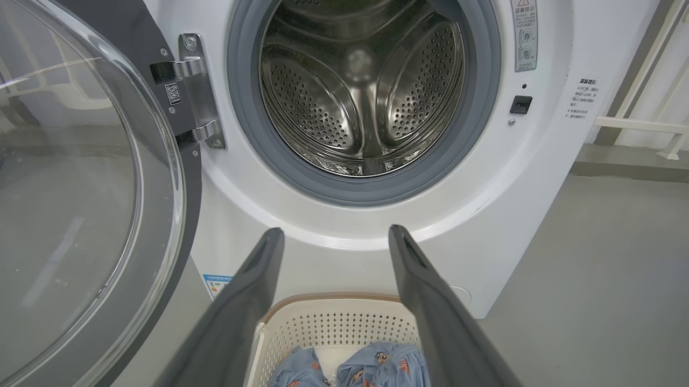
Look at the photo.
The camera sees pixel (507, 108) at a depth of 31.4 centimeters.
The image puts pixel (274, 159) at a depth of 36.0 centimeters.
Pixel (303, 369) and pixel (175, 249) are 30.2 centimeters apart.
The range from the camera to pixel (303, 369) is 39.4 centimeters.
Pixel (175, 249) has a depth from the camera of 20.7 centimeters.
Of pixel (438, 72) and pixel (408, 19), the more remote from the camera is pixel (438, 72).
